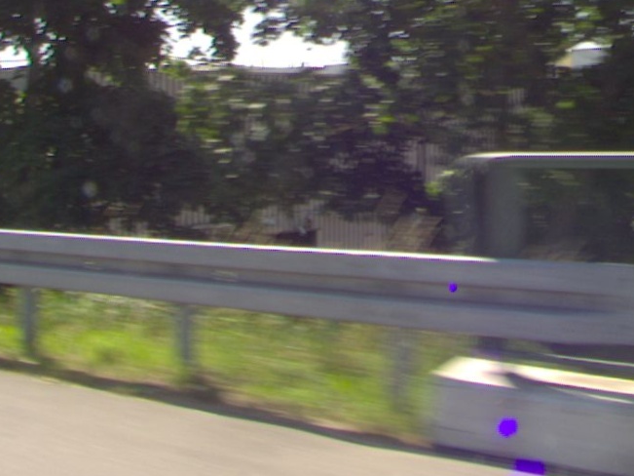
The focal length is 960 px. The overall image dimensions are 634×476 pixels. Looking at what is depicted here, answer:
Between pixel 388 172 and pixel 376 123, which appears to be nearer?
pixel 376 123

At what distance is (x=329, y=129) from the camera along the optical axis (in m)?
9.24

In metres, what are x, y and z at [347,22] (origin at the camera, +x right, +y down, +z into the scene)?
(0.22, -1.48, 6.76)

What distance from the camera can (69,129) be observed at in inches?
547

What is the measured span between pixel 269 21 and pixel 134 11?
7.84ft

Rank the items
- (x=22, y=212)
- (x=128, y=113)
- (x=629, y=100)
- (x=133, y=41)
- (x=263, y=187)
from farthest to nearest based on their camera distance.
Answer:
(x=133, y=41)
(x=128, y=113)
(x=22, y=212)
(x=263, y=187)
(x=629, y=100)

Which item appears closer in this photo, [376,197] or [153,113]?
[376,197]

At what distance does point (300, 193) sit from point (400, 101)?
219 centimetres

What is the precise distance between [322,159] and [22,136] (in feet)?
18.5

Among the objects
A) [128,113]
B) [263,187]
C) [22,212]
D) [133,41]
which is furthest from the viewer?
[133,41]

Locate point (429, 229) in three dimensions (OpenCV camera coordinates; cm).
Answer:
(113, -8, 948)

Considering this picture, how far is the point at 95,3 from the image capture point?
13.6 meters

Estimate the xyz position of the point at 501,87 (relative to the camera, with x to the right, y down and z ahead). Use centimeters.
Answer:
(181, -142, 918)

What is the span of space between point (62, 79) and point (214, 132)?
7575mm

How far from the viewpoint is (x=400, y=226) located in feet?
31.3

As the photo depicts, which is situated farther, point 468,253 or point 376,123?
point 376,123

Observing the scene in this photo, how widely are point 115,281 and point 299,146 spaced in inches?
199

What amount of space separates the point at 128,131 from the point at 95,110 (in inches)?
45.2

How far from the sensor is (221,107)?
27.0 ft

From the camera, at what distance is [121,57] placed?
15.5 metres

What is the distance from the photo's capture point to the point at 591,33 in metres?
10.7

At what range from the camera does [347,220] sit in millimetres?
9952

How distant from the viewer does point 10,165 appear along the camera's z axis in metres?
13.4
